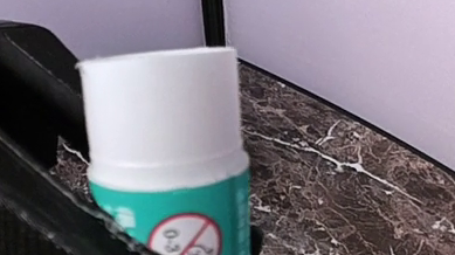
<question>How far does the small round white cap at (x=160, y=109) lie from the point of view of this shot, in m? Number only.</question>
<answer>0.049</answer>
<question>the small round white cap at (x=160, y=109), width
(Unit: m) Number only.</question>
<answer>0.014</answer>
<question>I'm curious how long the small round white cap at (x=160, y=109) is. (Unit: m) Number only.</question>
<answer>0.021</answer>
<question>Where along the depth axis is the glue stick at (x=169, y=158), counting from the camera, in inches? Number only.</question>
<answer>2.0</answer>
